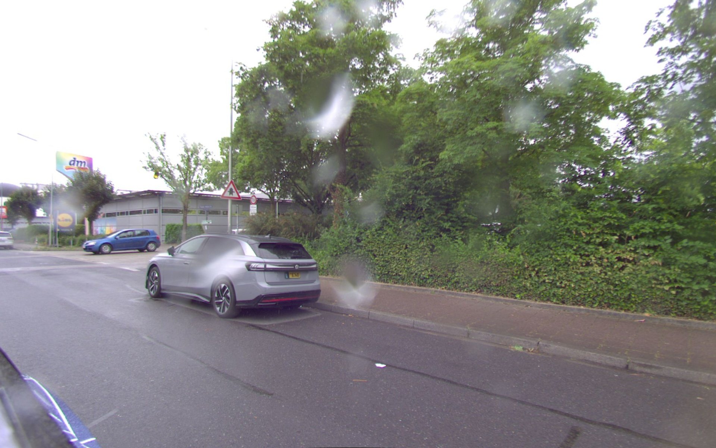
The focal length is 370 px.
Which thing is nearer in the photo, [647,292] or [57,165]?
[647,292]

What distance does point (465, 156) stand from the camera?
810 centimetres

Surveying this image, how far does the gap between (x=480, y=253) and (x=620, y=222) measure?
259 centimetres

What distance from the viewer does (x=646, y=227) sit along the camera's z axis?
21.4 ft

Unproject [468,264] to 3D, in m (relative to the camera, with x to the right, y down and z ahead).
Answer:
(2.57, 0.89, 8.28)

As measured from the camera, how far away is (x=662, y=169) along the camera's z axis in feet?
21.0

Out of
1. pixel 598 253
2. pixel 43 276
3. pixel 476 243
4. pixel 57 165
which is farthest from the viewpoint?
pixel 57 165

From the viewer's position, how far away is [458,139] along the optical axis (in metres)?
8.64

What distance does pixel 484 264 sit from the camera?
8034 mm

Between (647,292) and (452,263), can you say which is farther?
(452,263)

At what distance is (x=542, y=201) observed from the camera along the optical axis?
26.9 ft

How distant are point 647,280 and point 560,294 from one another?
1355mm

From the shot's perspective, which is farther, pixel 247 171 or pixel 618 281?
pixel 247 171

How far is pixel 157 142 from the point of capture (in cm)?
3026

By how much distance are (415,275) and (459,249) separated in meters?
1.24

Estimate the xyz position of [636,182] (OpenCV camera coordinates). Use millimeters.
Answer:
(5839, -806, 7639)

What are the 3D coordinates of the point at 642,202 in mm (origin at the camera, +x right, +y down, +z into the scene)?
(5689, -385, 7293)

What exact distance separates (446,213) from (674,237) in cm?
425

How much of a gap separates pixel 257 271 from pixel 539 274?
5415mm

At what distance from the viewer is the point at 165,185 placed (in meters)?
29.3

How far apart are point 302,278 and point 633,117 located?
8.10m

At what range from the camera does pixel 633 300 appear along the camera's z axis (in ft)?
20.9

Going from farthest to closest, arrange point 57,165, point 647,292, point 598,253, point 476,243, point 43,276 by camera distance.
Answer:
1. point 57,165
2. point 43,276
3. point 476,243
4. point 598,253
5. point 647,292
